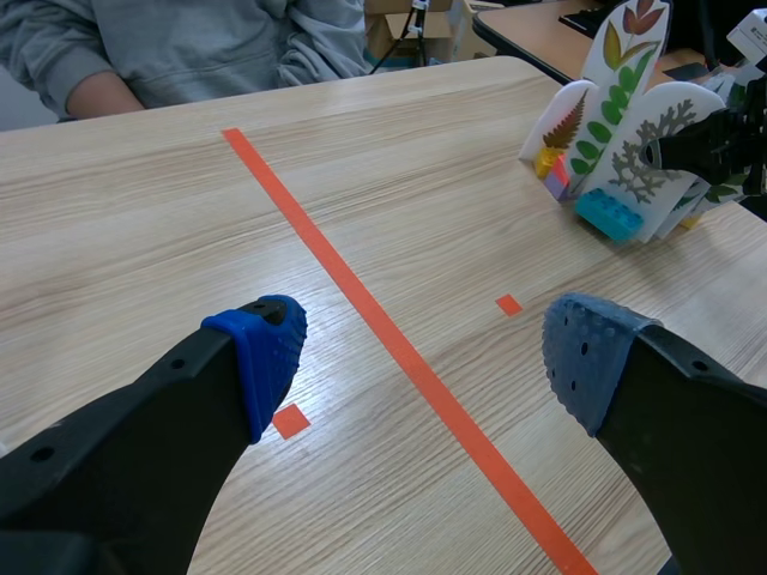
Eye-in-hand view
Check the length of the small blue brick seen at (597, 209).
Based on the photo, the length of the small blue brick seen at (597, 209) is estimated at 0.067 m.
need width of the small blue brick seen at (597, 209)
In reality, the small blue brick seen at (597, 209) is 0.031 m wide.
